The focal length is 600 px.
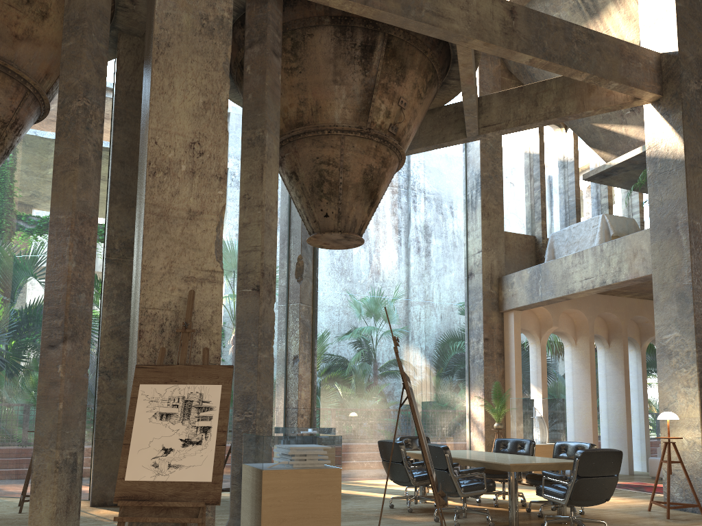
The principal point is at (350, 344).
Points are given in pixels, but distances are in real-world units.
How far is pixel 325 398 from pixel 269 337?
41948mm

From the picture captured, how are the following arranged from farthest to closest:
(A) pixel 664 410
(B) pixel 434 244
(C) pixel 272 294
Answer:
(B) pixel 434 244 > (A) pixel 664 410 > (C) pixel 272 294

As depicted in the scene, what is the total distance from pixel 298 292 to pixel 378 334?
38.5m

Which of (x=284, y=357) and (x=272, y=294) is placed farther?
(x=284, y=357)

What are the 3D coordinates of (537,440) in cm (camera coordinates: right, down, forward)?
(1407, 729, 4554)

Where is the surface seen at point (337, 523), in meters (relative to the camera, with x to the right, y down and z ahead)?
(-0.12, 1.60, 5.38)

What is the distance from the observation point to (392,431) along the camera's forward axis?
52769 mm

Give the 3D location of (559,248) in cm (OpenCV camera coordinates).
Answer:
(403, -185, 1167)

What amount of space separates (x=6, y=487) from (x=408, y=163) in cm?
4132

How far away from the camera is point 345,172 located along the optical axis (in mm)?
8001

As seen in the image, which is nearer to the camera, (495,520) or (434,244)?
(495,520)

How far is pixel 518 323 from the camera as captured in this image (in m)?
12.0

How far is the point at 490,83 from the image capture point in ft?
42.0

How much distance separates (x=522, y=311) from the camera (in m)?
12.1

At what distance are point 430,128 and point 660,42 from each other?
3.49 meters

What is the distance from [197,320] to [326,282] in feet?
156

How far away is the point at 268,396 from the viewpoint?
644 cm

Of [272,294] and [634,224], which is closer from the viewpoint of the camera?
[272,294]

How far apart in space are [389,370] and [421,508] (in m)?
44.0

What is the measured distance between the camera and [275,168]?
22.2ft

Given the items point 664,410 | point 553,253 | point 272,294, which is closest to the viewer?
point 272,294

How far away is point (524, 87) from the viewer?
939 centimetres

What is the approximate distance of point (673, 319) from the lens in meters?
8.12
